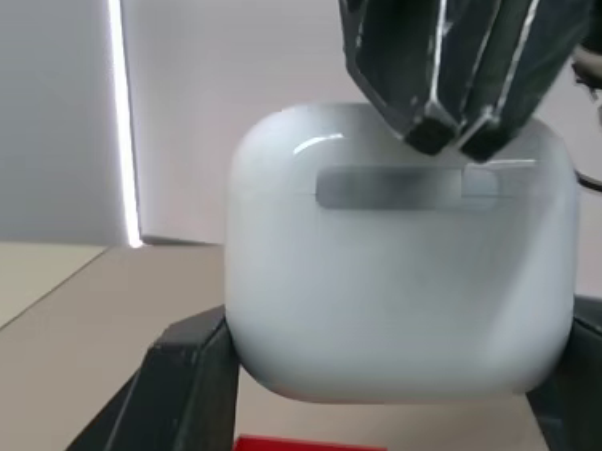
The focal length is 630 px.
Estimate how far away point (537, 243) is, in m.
0.083
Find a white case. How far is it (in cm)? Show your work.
Position in the image: (399, 275)
Edges: (226, 252), (575, 252)
Apparent size = 575 - 226 = 349 px
True size: about 4.8 cm
Distance from the camera = focal length * true size / apparent size = 630 * 4.8 / 349 = 8.7 cm
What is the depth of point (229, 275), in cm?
8.8
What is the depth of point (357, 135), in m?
0.081
